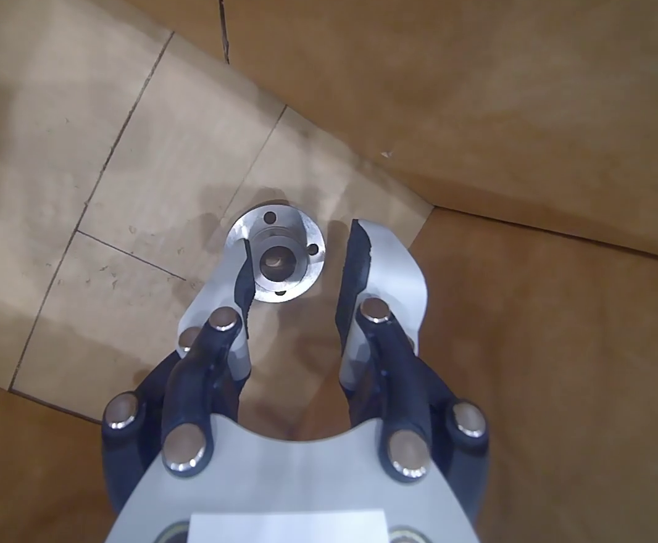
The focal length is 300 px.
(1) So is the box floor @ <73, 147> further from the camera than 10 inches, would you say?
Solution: no
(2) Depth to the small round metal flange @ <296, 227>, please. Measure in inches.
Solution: approx. 6.4 inches
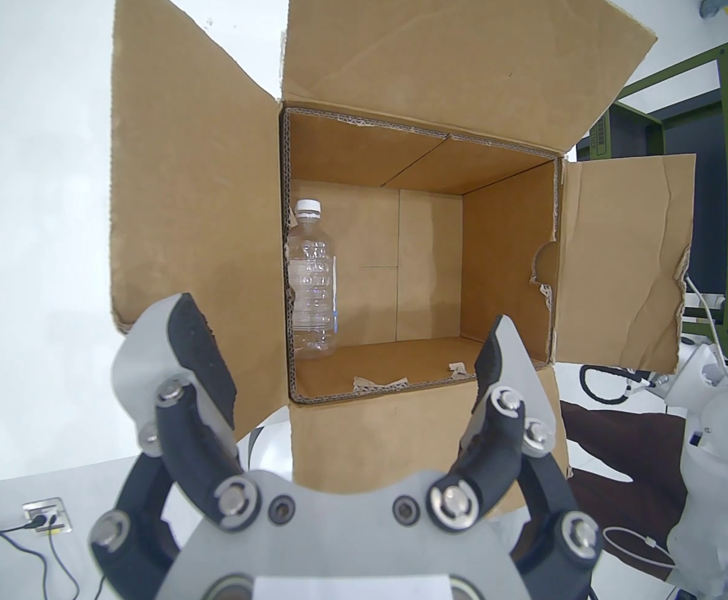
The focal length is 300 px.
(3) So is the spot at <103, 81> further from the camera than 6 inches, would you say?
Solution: yes
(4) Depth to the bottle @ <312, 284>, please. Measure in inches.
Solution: approx. 13.0 inches
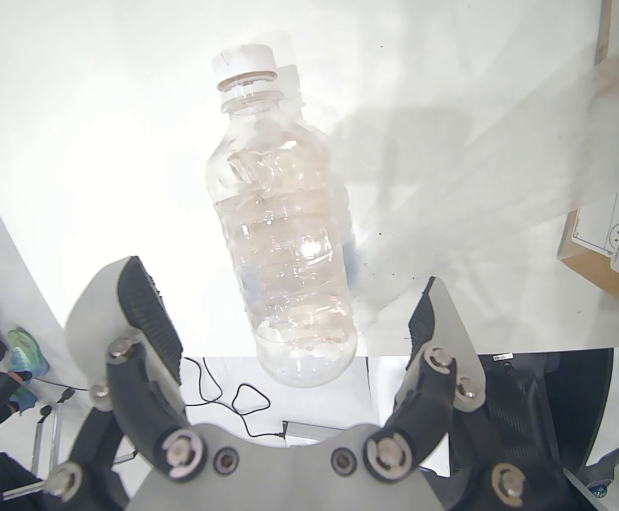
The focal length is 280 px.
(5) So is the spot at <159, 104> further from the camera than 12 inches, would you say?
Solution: no
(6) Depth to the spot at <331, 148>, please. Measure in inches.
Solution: approx. 6.8 inches
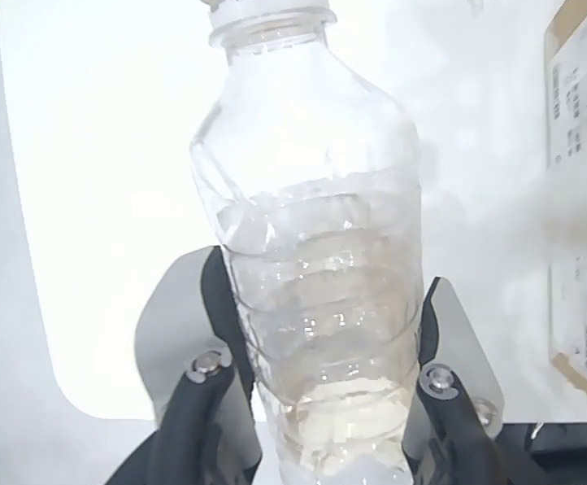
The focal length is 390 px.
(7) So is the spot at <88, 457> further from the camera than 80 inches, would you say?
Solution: no
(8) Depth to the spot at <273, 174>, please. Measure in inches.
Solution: approx. 3.8 inches
